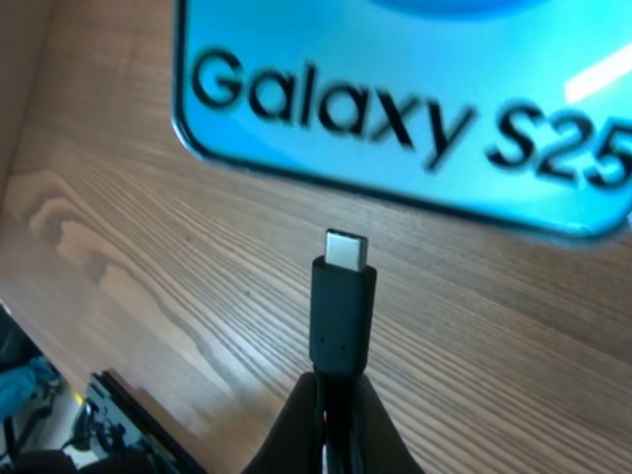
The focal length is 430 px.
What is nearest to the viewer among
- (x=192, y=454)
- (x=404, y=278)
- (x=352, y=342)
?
(x=352, y=342)

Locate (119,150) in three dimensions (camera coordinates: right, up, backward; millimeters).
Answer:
(-249, 109, -551)

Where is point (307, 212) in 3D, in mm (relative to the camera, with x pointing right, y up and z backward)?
(-7, 22, -381)

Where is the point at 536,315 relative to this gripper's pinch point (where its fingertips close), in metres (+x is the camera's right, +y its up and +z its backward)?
(0.140, -0.017, -0.177)

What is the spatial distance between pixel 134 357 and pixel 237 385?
16.1 cm

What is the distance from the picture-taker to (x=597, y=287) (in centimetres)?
25.4

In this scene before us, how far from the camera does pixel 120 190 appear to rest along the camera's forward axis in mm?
542

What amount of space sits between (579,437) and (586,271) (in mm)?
102

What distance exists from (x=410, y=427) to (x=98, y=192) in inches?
18.92

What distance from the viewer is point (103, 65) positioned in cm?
59.2

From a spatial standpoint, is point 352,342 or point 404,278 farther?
point 404,278

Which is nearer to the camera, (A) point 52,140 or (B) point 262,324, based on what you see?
(B) point 262,324

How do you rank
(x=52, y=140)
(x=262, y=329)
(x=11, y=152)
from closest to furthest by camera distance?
1. (x=262, y=329)
2. (x=52, y=140)
3. (x=11, y=152)

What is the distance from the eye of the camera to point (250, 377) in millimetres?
401

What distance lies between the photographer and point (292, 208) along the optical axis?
0.390 m

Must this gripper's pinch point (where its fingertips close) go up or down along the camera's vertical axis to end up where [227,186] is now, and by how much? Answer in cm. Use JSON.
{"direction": "up", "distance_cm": 8.6}

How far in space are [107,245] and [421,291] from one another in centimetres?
41.4

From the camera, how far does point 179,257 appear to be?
1.543 ft

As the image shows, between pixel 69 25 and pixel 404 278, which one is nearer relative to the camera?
pixel 404 278

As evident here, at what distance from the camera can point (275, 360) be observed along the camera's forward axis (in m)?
0.387

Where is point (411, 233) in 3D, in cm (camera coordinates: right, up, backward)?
(7.3, 0.3, -32.5)

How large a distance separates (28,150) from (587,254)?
775mm

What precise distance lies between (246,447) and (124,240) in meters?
0.285

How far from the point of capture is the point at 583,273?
25.9 cm

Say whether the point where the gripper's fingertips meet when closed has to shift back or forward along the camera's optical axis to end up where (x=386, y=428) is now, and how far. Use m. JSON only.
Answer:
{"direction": "back", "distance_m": 0.028}

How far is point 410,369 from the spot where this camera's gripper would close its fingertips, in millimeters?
240

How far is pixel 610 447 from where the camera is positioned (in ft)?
0.800
